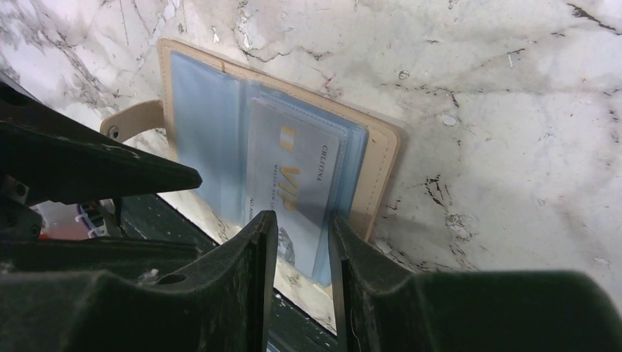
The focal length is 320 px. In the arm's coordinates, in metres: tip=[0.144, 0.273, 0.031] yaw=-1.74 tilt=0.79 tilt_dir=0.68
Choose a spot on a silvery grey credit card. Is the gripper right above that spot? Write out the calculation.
Silvery grey credit card: at (292, 148)
Going straight down, the gripper lands at: (313, 210)
Error right in the image: about -0.011 m
Error up in the image: about 0.030 m
Image right, in the arm's axes = (cos(yaw), sin(yaw)) = (cos(-1.74), sin(-1.74)) = (-0.168, -0.986)
Image up, in the arm's axes = (-sin(yaw), cos(yaw)) = (0.986, -0.168)
Move = error right * image right + error up * image up = -0.011 * (-0.168, -0.986) + 0.030 * (0.986, -0.168) = (0.031, 0.006) m
Goal = tip + move = (0.144, 0.273) + (0.031, 0.006) = (0.175, 0.279) m
Length of the move = sqrt(0.031^2 + 0.006^2) = 0.032 m
Lined up (within 0.02 m)? 0.032 >= 0.02, so no
